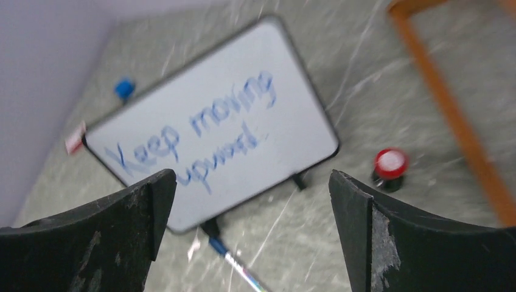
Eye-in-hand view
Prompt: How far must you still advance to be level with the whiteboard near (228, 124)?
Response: 0.163 metres

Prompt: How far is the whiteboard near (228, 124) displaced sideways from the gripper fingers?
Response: 0.040 metres left

